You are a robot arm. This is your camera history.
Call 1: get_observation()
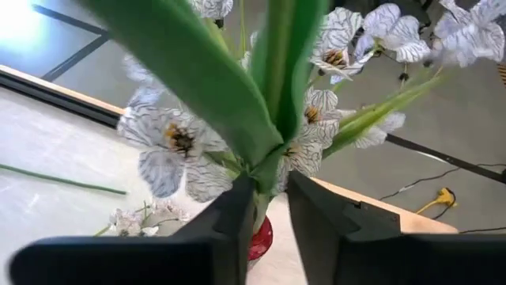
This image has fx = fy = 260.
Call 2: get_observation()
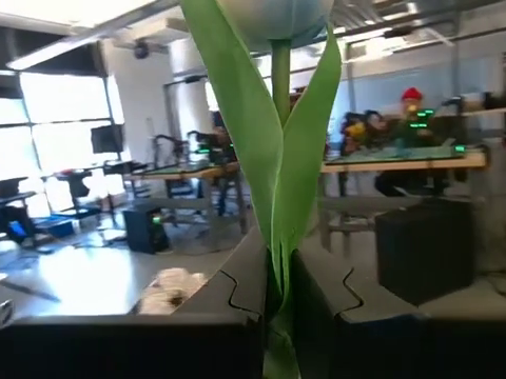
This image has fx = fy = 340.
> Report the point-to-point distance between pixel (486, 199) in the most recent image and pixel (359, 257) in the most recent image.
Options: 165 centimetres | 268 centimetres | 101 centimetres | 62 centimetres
101 centimetres
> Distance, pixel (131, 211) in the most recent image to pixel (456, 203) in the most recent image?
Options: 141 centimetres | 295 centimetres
295 centimetres
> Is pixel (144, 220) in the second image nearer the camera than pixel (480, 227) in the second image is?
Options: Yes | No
No
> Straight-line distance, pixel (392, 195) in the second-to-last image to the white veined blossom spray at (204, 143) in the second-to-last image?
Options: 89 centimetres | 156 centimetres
156 centimetres
